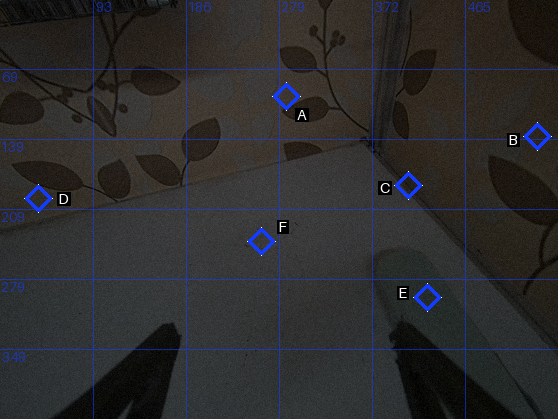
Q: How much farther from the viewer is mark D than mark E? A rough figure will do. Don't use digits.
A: Two hundred ninety-two millimetres
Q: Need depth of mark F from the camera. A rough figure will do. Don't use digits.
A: Four hundred twenty-one millimetres
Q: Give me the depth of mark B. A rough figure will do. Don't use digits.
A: Two hundred eighty-one millimetres
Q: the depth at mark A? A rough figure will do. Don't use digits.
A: Five hundred seventeen millimetres
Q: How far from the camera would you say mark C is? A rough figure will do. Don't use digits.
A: Five hundred thirty-six millimetres
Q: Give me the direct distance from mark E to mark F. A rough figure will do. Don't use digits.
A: Two hundred fifty-five millimetres
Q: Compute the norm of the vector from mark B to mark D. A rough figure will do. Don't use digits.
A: Nine hundred nineteen millimetres
